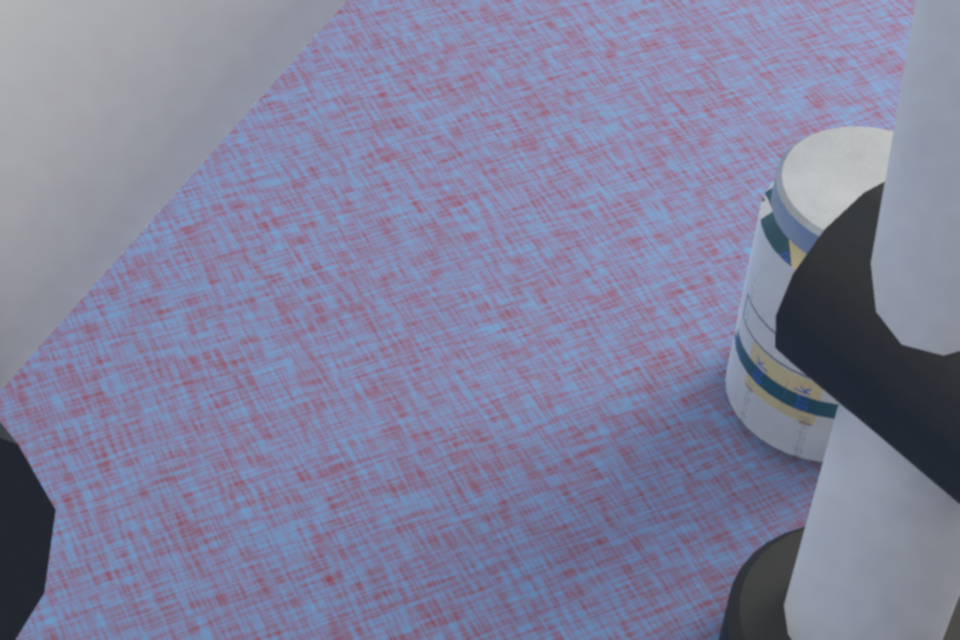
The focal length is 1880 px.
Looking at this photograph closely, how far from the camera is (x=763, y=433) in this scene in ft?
2.50

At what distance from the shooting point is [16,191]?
0.784ft

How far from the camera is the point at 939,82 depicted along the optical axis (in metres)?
0.47

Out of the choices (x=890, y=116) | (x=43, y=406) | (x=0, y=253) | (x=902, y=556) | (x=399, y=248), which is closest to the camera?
(x=0, y=253)

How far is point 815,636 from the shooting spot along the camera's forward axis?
64.2cm

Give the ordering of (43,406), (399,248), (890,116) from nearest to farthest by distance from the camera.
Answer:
(43,406) < (399,248) < (890,116)

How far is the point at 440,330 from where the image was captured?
0.81 metres

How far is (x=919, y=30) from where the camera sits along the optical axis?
0.47 meters

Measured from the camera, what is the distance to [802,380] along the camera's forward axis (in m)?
0.73

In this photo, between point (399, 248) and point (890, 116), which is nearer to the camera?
point (399, 248)

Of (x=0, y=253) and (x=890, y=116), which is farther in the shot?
(x=890, y=116)

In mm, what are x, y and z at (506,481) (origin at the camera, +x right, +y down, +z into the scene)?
(11, 64, 749)

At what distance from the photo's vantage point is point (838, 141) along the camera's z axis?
0.72 metres

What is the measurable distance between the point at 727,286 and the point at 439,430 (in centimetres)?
15.5

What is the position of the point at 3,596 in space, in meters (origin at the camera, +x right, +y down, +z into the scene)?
(-0.066, 0.038, 0.261)

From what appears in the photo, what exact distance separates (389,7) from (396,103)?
78 mm

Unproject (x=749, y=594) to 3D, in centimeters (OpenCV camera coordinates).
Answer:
(9.6, 9.8, 67.2)

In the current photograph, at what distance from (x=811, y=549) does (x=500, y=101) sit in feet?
1.18

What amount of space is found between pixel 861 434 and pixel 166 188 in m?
0.36

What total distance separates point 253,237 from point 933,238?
40.7cm

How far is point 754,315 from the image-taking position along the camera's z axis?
2.411 ft

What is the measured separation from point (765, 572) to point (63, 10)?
48.8cm

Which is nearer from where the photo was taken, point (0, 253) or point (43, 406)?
point (0, 253)
